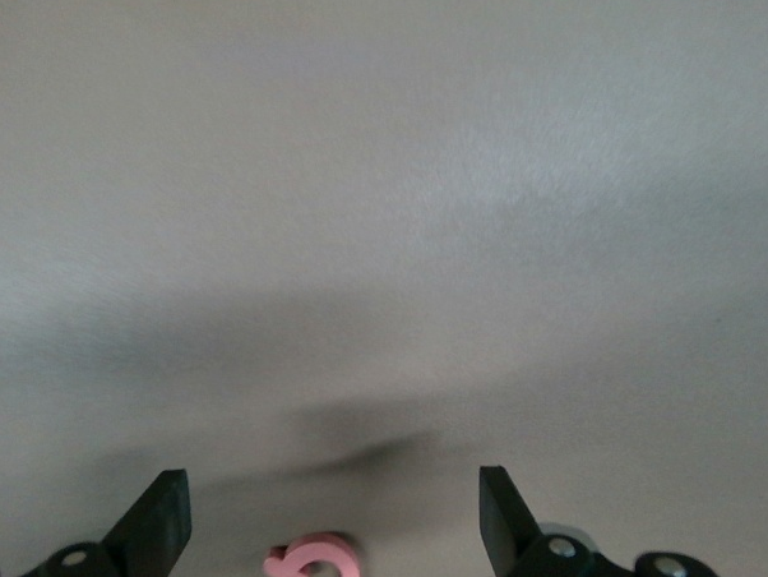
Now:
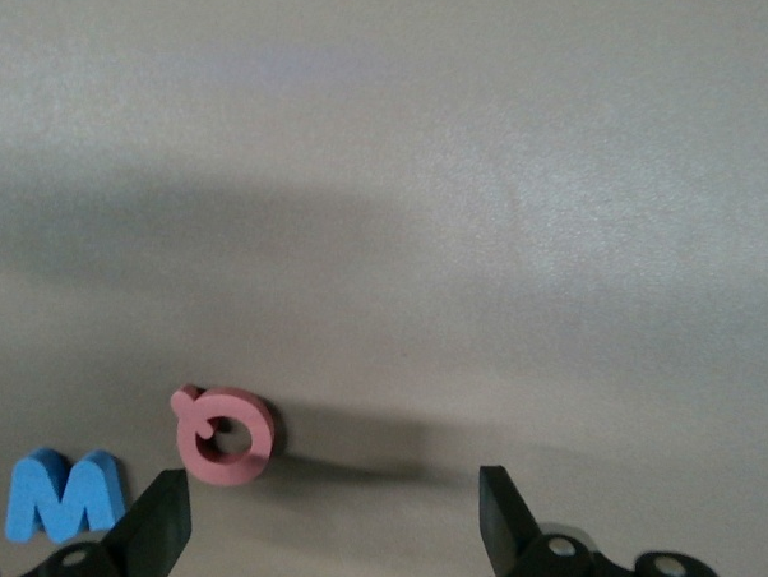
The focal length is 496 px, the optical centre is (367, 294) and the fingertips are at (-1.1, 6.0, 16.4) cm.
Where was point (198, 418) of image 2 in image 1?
[291, 572]
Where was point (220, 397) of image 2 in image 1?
[301, 548]
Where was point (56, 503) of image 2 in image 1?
out of view
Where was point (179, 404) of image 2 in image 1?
[271, 568]
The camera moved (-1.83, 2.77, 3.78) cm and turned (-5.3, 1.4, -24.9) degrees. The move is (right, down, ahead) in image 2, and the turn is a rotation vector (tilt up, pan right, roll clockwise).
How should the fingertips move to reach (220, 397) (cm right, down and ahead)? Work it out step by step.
Same point in image 1: (301, 548)
Lens distortion: small
Without the rotation = (301, 548) rotated by (5.3, -1.4, 24.9) degrees = (204, 444)
Shift in y = 444 - 397 = 47 px
Pixels from centre = 444 - 294 = 150 px
Depth = (focal length * move down - pixels from centre * move ahead) / shift = (496 * 2.77 - 150 * 3.78) / 47 = (1373.92 - 567) / 47 = 806.92 / 47 = 17.2 cm
Right of the camera = (x - centre x) * depth / focal length = (220 - 367) * 17.2 / 496 = -5.1 cm
Down from the camera = (y - centre y) * depth / focal length = (397 - 294) * 17.2 / 496 = 3.6 cm
From the fingertips = (right, down, depth) - fingertips = (-5.1, 3.6, 17.2) - (-1.1, 6.0, 16.4) = (-4.0, -2.4, 0.8) cm
Would closing now pinch that exact spot? no
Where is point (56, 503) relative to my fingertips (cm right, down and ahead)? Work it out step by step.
Same point in image 1: out of view, so can't triangulate
Depth: about 16.8 cm
Right of the camera: about -10.7 cm
Down from the camera: about 7.2 cm
From the fingertips = (right, down, depth) - fingertips = (-10.7, 7.2, 16.8) - (-1.1, 6.0, 16.4) = (-9.6, 1.2, 0.4) cm
Would closing now pinch that exact spot? no
